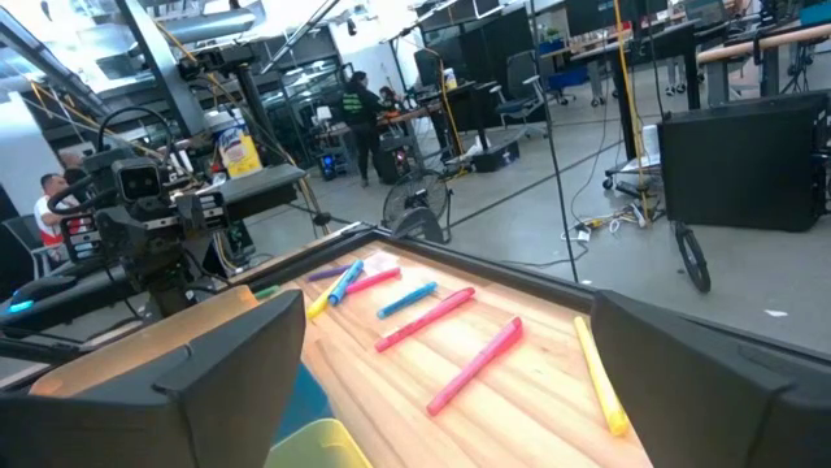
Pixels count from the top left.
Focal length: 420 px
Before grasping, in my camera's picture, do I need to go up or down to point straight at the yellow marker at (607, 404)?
Down, in its own frame.

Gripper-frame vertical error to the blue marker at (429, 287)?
The gripper should go 0.200 meters down.

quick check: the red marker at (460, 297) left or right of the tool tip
The answer is right.

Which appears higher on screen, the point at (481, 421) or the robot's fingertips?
The robot's fingertips are higher in the 2D image.

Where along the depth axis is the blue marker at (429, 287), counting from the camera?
About 0.551 meters.

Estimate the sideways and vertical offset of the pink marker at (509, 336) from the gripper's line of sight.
Just 0.084 meters right and 0.176 meters down.

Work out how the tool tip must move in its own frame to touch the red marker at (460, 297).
Go 0.048 meters right, 0.188 meters down and 0.351 meters forward.

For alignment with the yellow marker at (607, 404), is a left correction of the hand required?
no

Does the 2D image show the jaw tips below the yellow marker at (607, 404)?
No.

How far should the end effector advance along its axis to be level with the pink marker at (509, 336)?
0.250 meters.

